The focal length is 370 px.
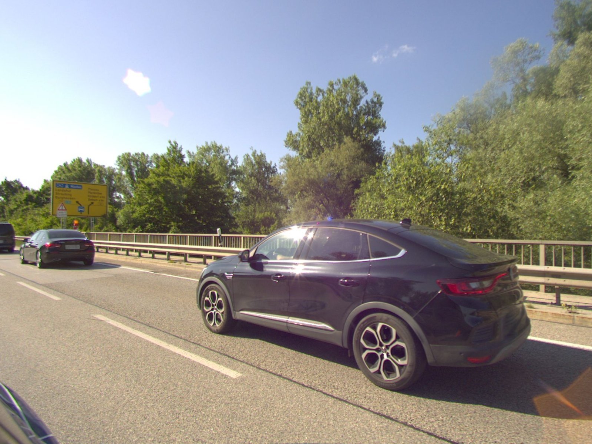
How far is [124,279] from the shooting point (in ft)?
35.4

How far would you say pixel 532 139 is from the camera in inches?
533

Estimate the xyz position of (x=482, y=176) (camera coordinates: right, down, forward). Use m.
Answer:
(4.81, -1.14, 9.33)

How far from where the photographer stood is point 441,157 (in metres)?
10.9

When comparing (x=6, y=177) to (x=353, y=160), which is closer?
(x=353, y=160)

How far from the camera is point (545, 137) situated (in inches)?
522

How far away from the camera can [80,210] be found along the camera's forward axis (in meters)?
29.8

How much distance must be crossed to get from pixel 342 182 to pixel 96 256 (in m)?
27.8

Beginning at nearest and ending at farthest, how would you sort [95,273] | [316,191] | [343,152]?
[95,273]
[343,152]
[316,191]

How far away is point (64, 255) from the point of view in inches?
530

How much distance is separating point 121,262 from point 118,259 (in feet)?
3.98

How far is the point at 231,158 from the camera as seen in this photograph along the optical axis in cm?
7731

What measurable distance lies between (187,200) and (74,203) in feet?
29.0

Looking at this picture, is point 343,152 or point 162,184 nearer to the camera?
point 162,184

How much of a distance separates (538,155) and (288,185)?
26423 mm

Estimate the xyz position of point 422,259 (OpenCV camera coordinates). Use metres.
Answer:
(1.11, 0.32, 3.20)

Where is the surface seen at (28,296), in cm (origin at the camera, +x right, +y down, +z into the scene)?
(-586, 160, 831)

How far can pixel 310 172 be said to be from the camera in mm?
37647

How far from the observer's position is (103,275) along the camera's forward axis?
39.1 ft

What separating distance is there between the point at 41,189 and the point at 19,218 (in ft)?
36.1

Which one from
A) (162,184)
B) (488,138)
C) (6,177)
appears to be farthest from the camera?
(6,177)

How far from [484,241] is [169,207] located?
3088 centimetres

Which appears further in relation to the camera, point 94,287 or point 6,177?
point 6,177
